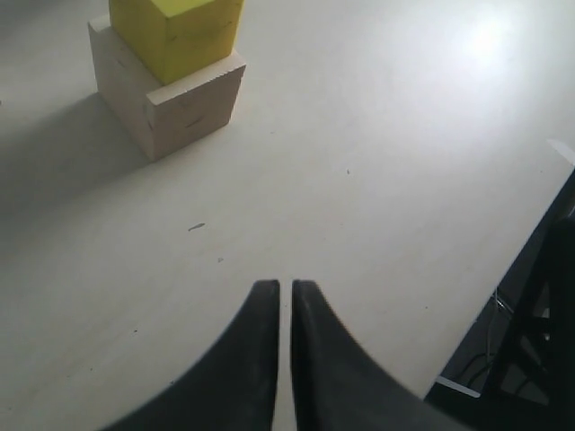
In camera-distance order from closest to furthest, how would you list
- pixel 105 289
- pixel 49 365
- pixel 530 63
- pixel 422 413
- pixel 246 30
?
pixel 422 413
pixel 49 365
pixel 105 289
pixel 246 30
pixel 530 63

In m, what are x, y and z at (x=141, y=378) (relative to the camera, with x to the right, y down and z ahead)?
(-0.095, 0.120, 0.294)

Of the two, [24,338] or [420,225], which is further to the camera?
[420,225]

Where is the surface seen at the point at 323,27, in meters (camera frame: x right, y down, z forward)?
(0.041, -0.183, 0.483)

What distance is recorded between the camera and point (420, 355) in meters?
0.36

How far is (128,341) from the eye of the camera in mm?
300

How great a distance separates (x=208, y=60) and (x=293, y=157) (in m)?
0.12

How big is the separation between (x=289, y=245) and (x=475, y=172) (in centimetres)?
22.2

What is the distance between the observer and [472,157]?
18.25 inches

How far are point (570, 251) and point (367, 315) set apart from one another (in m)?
0.24

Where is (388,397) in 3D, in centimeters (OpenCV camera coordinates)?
(1.5, 3.0, 6.7)

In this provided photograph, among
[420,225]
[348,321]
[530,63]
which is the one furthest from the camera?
[530,63]

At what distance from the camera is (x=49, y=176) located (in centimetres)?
33.2

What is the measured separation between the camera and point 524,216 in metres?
0.45

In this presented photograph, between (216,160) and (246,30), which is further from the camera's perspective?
(246,30)

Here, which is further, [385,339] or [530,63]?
[530,63]

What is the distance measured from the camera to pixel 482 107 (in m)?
0.50

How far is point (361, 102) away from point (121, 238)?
0.874 ft

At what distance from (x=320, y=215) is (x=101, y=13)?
271 mm

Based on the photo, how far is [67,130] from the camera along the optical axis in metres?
0.35

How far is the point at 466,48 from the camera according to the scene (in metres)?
0.54

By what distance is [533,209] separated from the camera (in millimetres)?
456

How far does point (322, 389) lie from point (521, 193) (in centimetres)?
46.0
